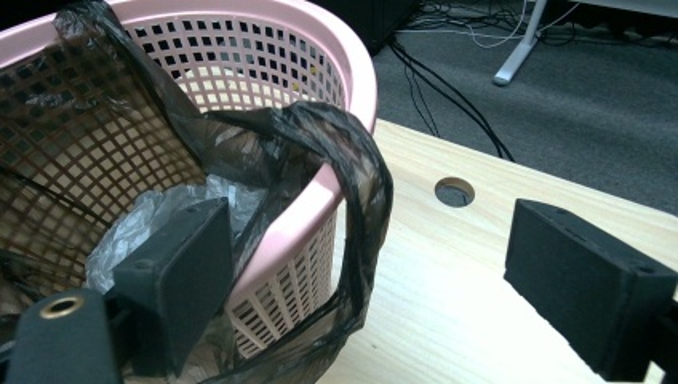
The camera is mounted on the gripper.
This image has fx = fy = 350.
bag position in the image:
(360, 208)
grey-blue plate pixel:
No grey-blue plate in this image
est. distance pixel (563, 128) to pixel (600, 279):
63 inches
